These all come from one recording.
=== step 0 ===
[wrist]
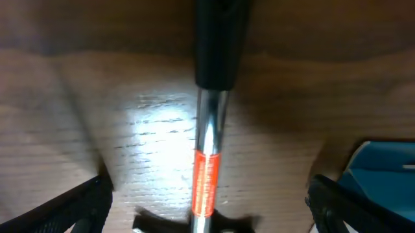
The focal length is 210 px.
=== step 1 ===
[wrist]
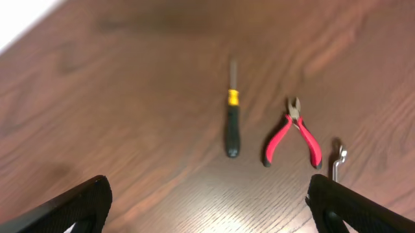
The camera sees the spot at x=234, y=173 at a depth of 32 cm.
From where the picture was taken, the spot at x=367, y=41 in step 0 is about 7 cm away.
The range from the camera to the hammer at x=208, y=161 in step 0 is 8 cm.
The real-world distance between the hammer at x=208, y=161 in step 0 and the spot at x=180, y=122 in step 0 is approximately 2 cm.
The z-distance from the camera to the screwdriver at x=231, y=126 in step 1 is 31 cm.
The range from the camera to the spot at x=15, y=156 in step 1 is 33 cm.
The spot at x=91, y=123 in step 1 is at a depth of 33 cm.
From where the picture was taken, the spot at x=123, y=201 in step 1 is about 33 cm away.
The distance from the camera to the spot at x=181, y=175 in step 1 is 32 cm.
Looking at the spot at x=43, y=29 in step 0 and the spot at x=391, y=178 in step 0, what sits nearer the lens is the spot at x=43, y=29 in step 0.
